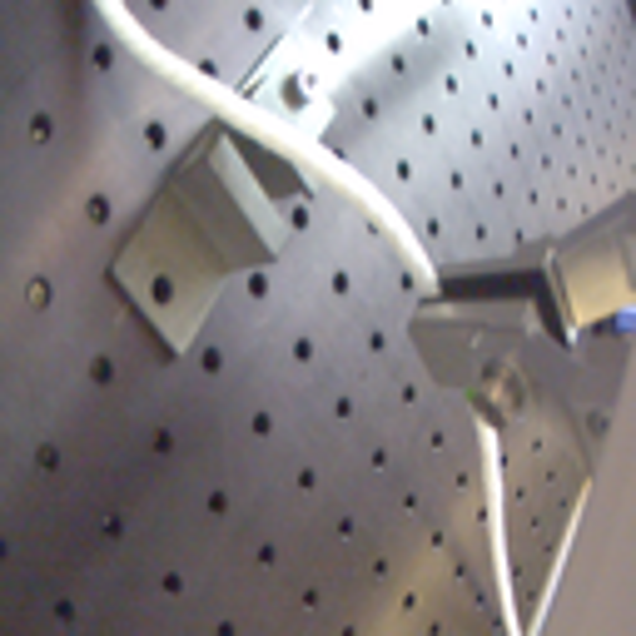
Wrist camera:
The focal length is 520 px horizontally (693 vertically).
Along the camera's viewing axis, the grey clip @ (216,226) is 6 inches out.
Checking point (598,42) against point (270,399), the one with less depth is point (270,399).
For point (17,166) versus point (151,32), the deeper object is point (151,32).
